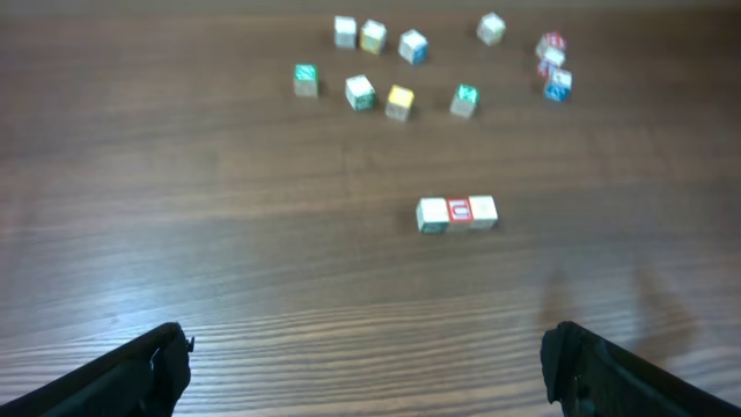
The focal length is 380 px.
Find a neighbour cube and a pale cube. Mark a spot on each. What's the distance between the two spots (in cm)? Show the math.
Neighbour cube: at (412, 44), depth ≈ 57.8 cm
Pale cube: at (490, 33), depth ≈ 62.9 cm
Offset in the image plane ≈ 14.3 cm
Depth offset = 62.9 - 57.8 = 5.1 cm
Distance = √(offset in the image plane² + depth offset²) = √(14.3² + 5.1²) = 15.2 cm
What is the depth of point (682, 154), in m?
0.56
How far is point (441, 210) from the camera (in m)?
0.44
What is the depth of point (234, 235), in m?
0.43
